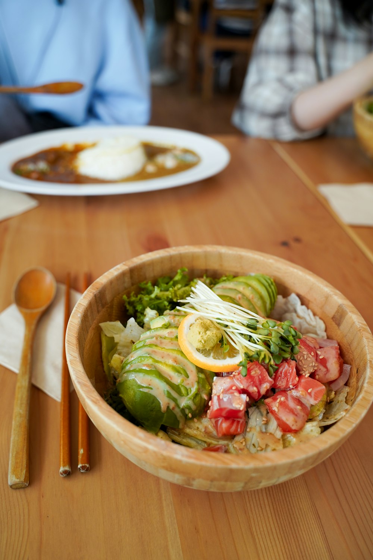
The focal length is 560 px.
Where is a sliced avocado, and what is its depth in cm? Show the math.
Pixel: (162, 382)
Opposite edges: (145, 332), (176, 426)
Span in pixels = √((176 - 145)² + (426 - 332)²) = 99 px
Real span ≈ 6.3 cm
Distance = focal length · real span / span in pixels = 560 · 6.3 / 99 = 35.6 cm
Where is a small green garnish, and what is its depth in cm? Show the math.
Pixel: (245, 329)
Opposite edges: (188, 297), (294, 357)
Span in pixels = √((294 - 188)² + (357 - 297)²) = 122 px
Real span ≈ 8.1 cm
Distance = focal length · real span / span in pixels = 560 · 8.1 / 122 = 37.2 cm
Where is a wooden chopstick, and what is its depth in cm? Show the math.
Pixel: (83, 423)
Opposite edges: (83, 472), (84, 274)
Span in pixels = √((84 - 83)² + (472 - 274)²) = 198 px
Real span ≈ 13.4 cm
Distance = focal length · real span / span in pixels = 560 · 13.4 / 198 = 37.9 cm
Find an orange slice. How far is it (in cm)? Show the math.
Pixel: (205, 355)
Opposite edges: (178, 330), (234, 370)
Span in pixels = √((234 - 178)² + (370 - 330)²) = 69 px
Real span ≈ 4.5 cm
Distance = focal length · real span / span in pixels = 560 · 4.5 / 69 = 36.5 cm
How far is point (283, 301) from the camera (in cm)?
43.6
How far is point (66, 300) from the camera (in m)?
0.489
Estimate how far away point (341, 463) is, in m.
0.381
